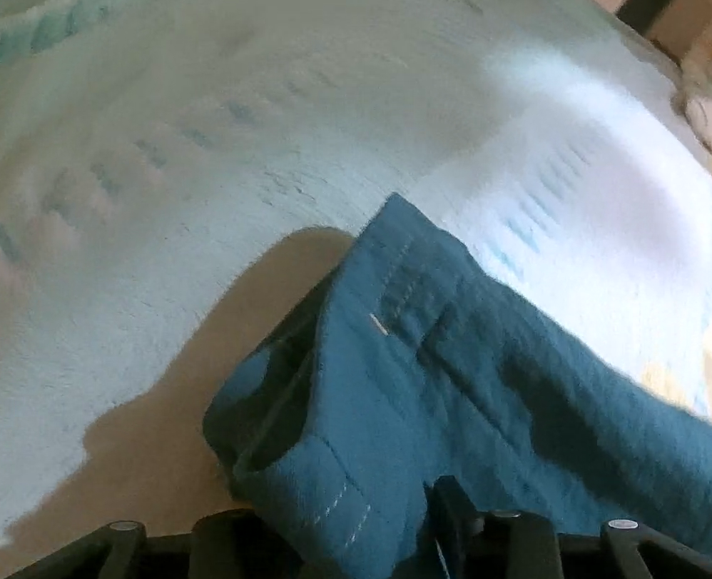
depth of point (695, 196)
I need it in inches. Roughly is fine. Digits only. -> 19
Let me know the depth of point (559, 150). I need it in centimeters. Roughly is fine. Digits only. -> 39
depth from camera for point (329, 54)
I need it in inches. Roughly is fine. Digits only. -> 13
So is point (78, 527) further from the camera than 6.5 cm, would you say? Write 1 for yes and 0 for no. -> 1
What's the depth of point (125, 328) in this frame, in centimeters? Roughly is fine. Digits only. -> 18
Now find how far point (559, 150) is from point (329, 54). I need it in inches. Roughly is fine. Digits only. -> 8
